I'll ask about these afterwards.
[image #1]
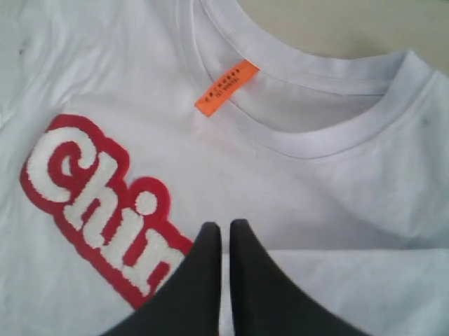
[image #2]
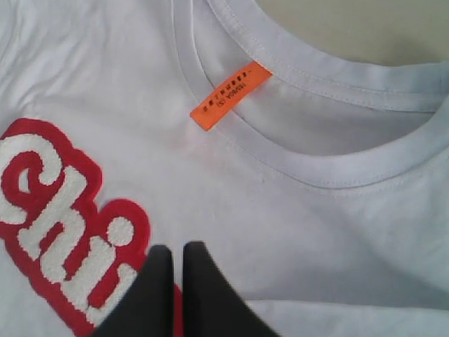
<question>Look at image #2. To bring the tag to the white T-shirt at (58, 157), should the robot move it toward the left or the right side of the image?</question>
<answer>left</answer>
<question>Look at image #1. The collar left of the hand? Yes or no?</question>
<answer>no</answer>
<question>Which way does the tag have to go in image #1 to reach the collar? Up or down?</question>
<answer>down</answer>
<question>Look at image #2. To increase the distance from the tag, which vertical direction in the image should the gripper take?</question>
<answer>down</answer>
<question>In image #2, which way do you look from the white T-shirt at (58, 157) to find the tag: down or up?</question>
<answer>up</answer>
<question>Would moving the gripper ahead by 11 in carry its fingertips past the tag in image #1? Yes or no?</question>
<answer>yes</answer>
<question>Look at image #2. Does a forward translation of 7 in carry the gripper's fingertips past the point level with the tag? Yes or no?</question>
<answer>yes</answer>
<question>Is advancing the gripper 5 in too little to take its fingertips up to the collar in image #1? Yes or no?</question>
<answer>no</answer>
